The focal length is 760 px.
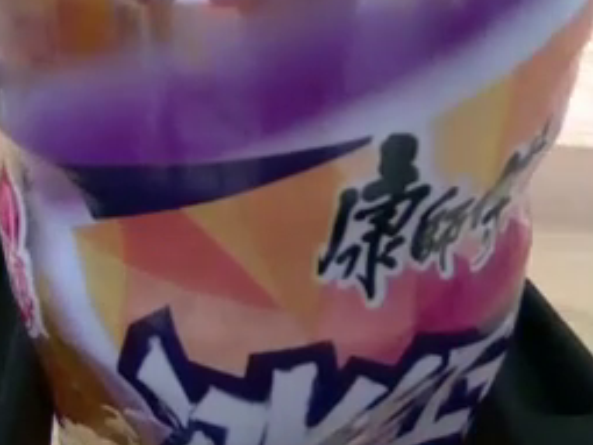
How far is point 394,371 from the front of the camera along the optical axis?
0.251 ft

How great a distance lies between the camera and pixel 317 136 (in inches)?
2.45

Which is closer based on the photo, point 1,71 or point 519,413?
point 1,71

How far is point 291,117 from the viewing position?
0.200ft

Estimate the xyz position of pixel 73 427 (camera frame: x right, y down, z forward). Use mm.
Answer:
(-26, 24, 86)

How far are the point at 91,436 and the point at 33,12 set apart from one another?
0.048 metres

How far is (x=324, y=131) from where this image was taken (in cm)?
6.2

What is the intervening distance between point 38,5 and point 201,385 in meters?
0.038

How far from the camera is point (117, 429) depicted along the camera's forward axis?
8.0 centimetres

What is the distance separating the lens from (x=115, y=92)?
0.060 metres

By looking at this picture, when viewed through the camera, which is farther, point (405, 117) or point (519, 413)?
point (519, 413)

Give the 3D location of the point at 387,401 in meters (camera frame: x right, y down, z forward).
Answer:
(0.009, 0.018, 0.078)

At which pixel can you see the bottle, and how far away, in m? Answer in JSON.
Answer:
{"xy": [296, 199], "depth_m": 0.065}

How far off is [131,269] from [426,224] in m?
0.027

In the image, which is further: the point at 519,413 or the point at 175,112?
the point at 519,413

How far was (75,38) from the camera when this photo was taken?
59mm

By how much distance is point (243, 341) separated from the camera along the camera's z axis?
0.071 metres
